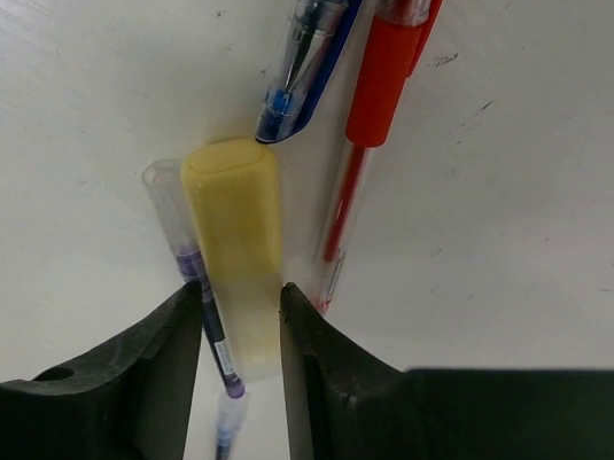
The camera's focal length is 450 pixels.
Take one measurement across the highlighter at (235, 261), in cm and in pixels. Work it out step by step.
Physical span ≈ 2.3 cm
Opposite edges: (207, 269), (281, 249)
Apparent span = √((281 − 207)² + (269 − 249)²) = 77 px
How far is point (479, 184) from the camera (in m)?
0.13
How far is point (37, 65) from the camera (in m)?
0.10
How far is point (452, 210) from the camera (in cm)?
14.2
